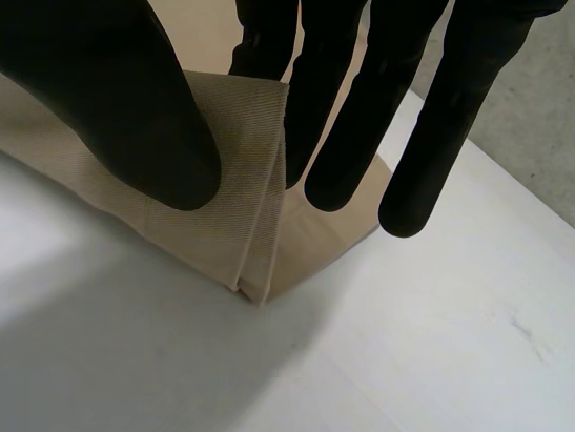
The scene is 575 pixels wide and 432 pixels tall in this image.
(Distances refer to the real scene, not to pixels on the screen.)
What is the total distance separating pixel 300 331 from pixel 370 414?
43 mm

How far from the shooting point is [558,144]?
58.3 centimetres

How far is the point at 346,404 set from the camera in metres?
0.164

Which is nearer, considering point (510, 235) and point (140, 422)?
point (140, 422)

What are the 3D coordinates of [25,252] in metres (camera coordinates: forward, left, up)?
(0.139, 0.090, -0.013)

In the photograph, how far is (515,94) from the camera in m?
0.590

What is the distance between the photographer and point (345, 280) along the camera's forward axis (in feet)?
0.712

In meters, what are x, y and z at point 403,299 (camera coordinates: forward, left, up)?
(0.233, -0.065, -0.047)

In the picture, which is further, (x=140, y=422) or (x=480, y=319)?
(x=480, y=319)

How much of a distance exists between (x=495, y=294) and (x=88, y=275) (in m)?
0.274

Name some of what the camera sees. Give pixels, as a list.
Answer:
- garment [227,214]

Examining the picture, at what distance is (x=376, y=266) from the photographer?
242 mm

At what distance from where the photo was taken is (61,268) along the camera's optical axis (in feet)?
0.461

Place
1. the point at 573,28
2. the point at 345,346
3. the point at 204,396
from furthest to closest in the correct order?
the point at 573,28
the point at 345,346
the point at 204,396

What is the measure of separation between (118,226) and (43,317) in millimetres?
47

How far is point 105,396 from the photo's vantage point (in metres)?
0.123

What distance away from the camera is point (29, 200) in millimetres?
154

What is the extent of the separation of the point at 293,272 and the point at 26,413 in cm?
11.9
